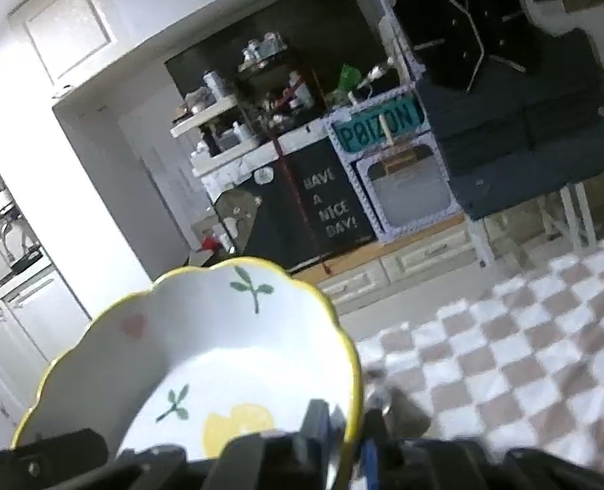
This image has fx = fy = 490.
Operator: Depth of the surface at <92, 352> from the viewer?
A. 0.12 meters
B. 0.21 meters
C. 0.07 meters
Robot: B
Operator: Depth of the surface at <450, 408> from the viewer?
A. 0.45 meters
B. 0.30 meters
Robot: A
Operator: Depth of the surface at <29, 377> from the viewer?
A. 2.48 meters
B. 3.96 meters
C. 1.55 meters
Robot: A
